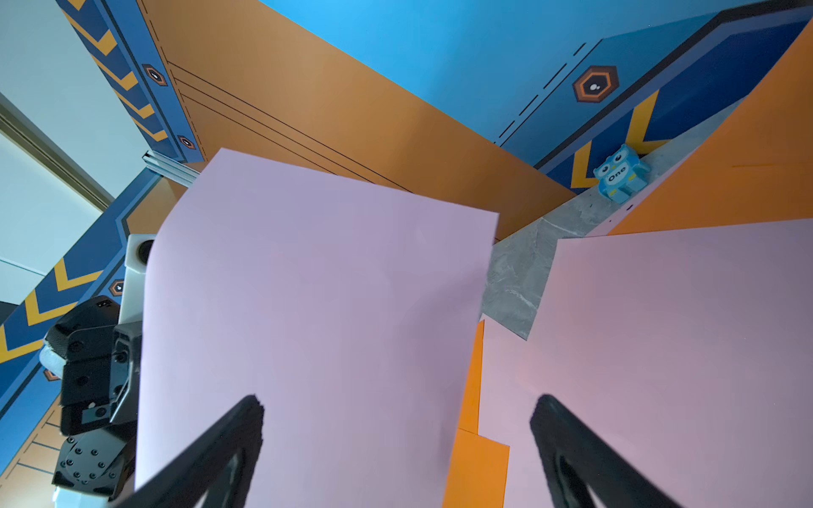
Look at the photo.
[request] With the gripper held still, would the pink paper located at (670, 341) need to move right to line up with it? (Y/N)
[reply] N
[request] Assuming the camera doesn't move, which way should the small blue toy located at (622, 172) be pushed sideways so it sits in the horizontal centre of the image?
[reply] left
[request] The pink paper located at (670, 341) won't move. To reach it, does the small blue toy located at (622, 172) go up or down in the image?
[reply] down
